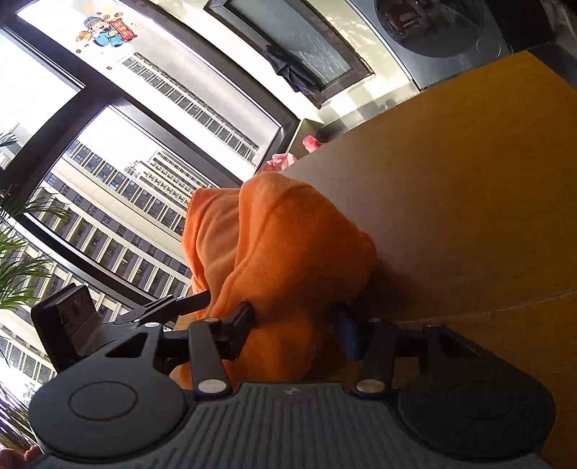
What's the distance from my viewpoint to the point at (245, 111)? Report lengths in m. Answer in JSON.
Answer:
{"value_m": 1.795}
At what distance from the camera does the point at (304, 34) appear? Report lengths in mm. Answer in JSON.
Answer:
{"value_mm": 1257}
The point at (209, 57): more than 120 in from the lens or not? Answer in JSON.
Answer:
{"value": false}
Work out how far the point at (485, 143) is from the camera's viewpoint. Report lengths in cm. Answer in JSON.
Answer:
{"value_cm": 16.0}
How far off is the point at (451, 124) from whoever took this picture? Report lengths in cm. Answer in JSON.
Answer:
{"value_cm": 20.0}
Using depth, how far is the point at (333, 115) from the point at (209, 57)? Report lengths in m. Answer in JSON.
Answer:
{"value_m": 0.977}
